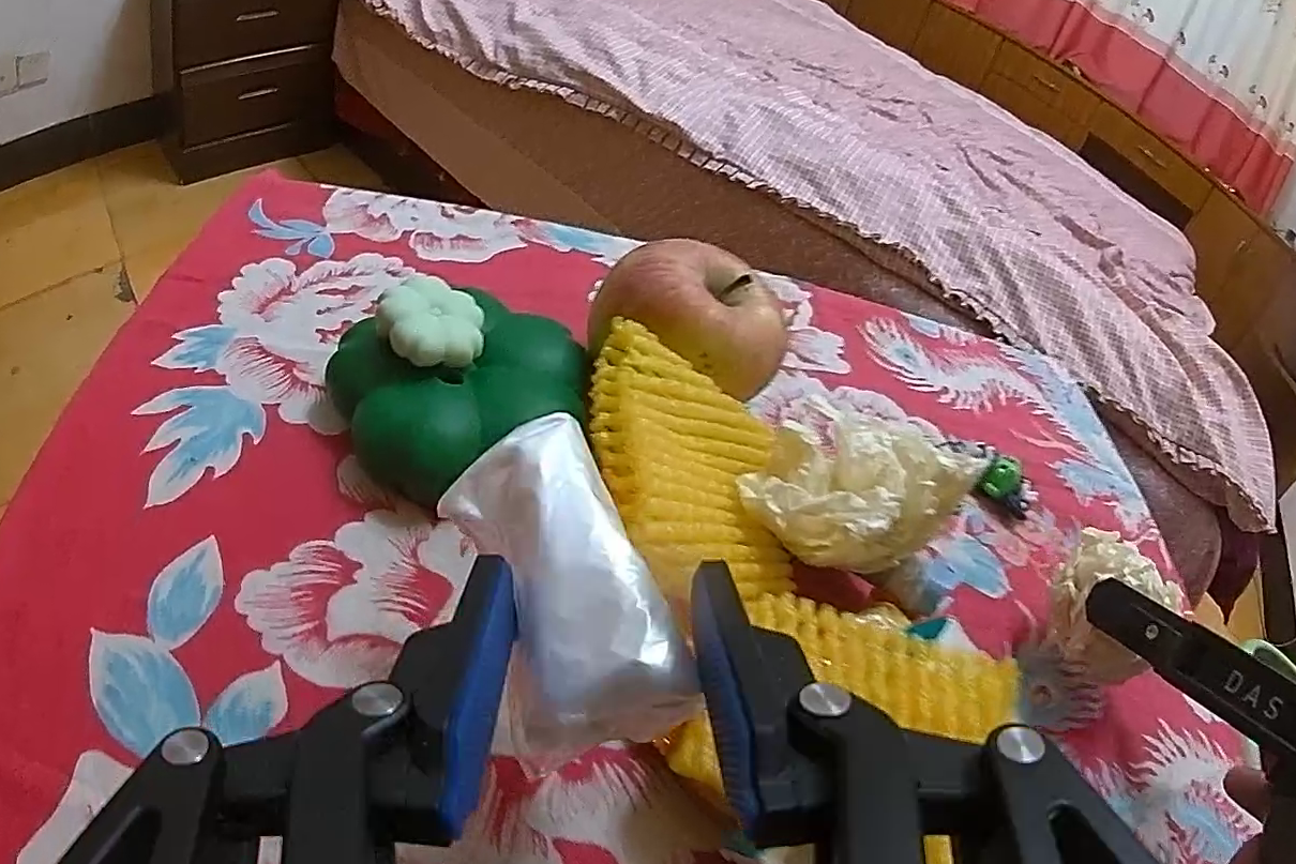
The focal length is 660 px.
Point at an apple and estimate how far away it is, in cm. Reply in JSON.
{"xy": [692, 296], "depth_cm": 22.2}
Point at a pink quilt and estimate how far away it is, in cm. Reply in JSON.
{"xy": [674, 40], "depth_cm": 95.1}
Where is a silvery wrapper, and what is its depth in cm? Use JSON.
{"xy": [603, 663], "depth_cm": 10.1}
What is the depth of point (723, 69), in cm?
90.9
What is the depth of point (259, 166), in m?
1.335
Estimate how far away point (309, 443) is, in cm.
21.1
